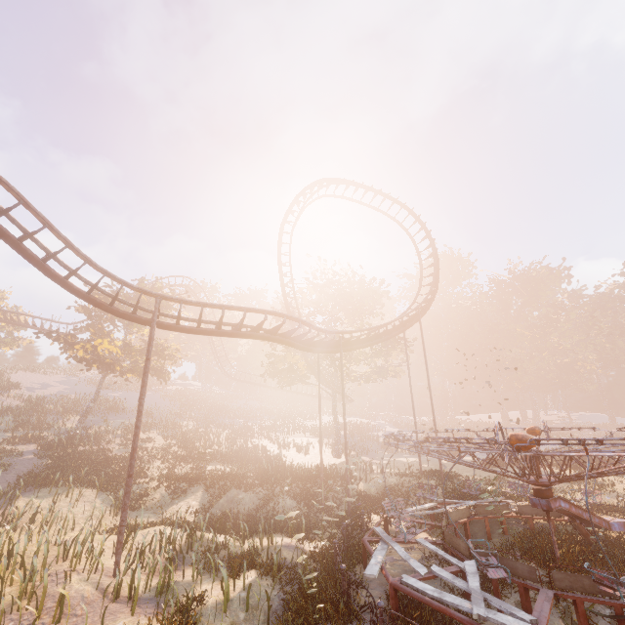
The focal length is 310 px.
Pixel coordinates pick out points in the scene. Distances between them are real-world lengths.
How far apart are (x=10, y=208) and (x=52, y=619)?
38.3ft

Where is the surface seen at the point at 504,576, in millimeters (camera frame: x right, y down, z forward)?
(4111, 5660, 6695)

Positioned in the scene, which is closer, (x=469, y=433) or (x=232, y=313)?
(x=469, y=433)

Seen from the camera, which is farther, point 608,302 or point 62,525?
point 608,302

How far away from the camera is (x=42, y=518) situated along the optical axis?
47.7 feet

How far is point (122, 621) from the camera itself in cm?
798

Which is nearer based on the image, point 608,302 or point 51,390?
point 51,390

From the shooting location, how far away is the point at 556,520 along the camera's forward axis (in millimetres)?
12391

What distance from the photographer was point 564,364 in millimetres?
74438

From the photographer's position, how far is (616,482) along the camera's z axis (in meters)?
19.4

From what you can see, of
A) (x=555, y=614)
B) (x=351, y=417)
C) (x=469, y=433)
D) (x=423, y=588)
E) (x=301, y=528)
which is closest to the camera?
(x=423, y=588)

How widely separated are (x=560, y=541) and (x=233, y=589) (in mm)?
10903

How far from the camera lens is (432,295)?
24359mm

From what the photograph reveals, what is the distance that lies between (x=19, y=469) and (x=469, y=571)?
25714 mm

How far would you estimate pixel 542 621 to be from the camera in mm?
6191

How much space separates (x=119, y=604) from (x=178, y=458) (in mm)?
17816

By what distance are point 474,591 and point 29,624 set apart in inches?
422

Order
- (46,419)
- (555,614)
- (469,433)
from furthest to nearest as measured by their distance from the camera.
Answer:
(469,433) → (46,419) → (555,614)

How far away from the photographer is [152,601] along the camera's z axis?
29.2 ft

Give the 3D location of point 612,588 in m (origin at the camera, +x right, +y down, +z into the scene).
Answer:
(5.67, 5.21, 5.90)

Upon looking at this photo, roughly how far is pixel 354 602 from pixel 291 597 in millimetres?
2052

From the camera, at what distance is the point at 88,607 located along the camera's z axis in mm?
8430

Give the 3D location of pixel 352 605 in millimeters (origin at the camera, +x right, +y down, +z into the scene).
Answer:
(997, 7395, 7875)
